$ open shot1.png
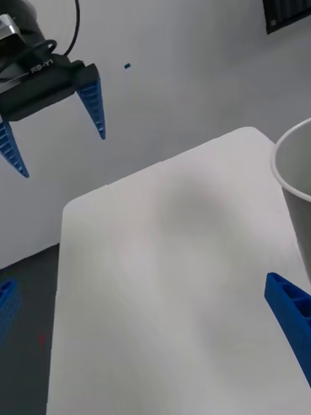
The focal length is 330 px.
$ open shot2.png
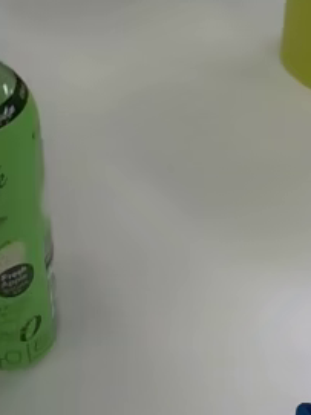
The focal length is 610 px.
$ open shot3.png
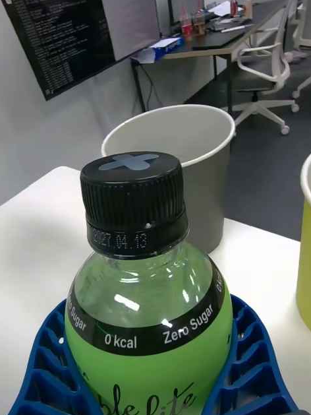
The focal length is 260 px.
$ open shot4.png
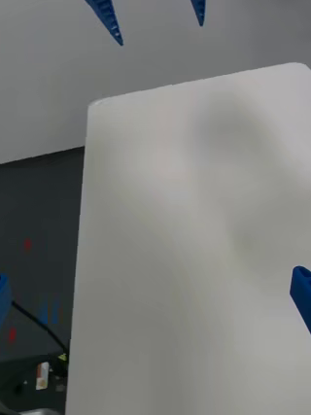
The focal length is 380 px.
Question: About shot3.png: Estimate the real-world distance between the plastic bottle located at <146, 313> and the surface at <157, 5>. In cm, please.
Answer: 269.5

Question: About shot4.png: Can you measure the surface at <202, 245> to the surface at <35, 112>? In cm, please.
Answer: 153.4

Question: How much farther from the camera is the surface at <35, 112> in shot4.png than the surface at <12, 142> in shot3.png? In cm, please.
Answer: 35.9

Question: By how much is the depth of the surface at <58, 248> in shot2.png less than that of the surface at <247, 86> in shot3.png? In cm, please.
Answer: 158.1

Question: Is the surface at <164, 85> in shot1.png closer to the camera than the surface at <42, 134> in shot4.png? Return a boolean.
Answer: True

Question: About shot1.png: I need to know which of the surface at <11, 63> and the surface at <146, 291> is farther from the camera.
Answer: surface at <146, 291>

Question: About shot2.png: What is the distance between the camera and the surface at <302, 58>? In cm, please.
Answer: 55.5

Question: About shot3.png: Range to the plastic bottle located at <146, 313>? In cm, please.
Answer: 9.1

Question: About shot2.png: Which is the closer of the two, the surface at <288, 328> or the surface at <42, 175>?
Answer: surface at <42, 175>

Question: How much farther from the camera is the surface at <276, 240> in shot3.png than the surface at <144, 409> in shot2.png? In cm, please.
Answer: 17.3

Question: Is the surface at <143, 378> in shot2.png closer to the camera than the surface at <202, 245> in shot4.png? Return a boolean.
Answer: True

